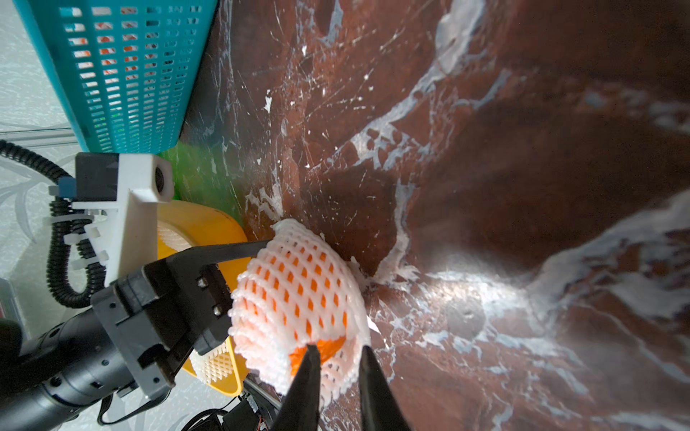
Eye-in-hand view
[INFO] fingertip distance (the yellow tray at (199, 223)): 198 millimetres
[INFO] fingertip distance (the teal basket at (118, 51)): 227 millimetres
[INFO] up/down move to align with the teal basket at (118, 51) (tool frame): up by 108 millimetres
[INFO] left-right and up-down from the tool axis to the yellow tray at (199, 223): left by 135 millimetres, then down by 23 millimetres
